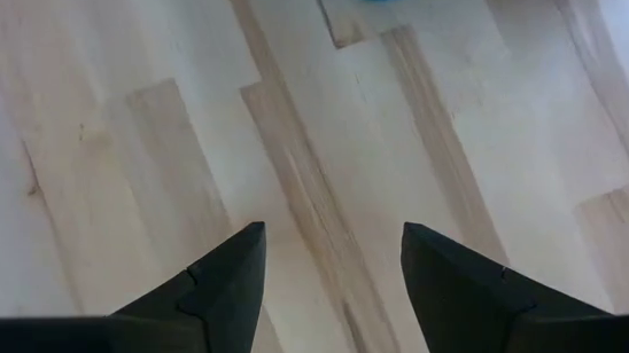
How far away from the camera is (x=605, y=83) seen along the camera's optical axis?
8.28 inches

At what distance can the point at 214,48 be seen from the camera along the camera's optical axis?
202 millimetres

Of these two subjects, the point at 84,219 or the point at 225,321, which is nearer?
the point at 225,321

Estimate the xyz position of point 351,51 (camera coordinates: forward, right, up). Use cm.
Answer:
(20.5, 2.0, 6.9)

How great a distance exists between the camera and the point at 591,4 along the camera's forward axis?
21.1 cm

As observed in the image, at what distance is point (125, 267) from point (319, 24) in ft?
0.55

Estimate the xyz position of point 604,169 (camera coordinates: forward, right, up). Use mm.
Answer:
(209, 161, 4)

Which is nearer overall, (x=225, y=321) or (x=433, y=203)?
(x=225, y=321)

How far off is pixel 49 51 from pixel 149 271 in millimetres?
132

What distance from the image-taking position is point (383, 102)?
0.20 m

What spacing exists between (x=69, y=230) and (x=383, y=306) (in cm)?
17.5

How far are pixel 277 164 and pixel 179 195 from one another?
55mm

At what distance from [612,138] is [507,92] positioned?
64mm

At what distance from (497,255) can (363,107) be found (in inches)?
4.29

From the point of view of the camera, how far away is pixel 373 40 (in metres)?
0.21

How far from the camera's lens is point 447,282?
0.08 metres

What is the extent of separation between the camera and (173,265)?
7.78 inches

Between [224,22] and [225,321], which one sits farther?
[224,22]

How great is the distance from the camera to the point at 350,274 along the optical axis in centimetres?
20.1

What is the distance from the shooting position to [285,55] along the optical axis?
203 millimetres

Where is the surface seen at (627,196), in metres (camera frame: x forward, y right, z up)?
(0.209, 0.173, -0.011)
